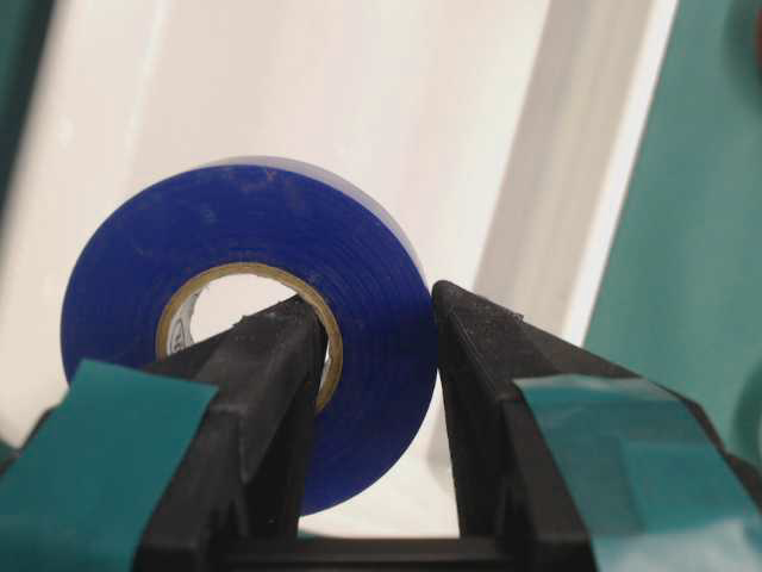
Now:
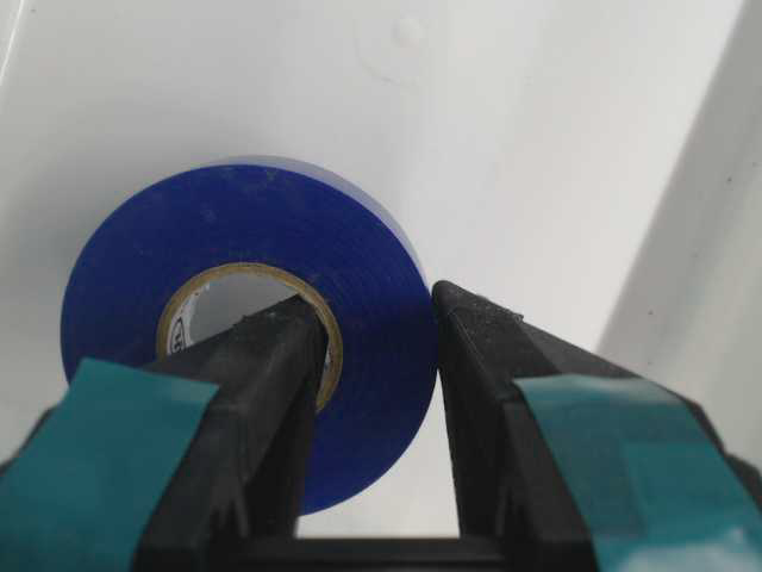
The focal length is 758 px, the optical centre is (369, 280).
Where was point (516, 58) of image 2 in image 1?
[397, 163]
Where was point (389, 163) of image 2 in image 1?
hidden
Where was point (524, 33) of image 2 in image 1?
[400, 149]
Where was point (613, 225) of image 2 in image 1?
[463, 250]
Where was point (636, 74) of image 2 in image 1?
[465, 165]
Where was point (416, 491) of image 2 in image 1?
hidden
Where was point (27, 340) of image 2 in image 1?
hidden
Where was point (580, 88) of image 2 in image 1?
[434, 176]
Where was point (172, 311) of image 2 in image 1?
moved
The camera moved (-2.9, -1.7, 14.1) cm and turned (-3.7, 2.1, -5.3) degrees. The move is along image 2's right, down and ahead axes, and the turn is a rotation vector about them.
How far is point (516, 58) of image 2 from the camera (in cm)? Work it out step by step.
Match in image 1: (397, 163)
Lens distortion: small
Corrected for the turn = (397, 163) rotated by (3.7, -2.1, 5.3) degrees = (382, 114)
Shift in x = 382 - 516 = -134 px
Pixels from centre = 382 - 369 = 13 px
Depth = (focal length * move right - pixels from centre * move ahead) / shift = (758 * (-2.9) - 13 * 14.1) / (-134) = (-2198.2 - 183.3) / (-134) = -2381.5 / (-134) = 17.8 cm
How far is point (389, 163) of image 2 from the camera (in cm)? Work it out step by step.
Match in image 1: hidden, so can't triangulate
Depth ≈ 18.4 cm
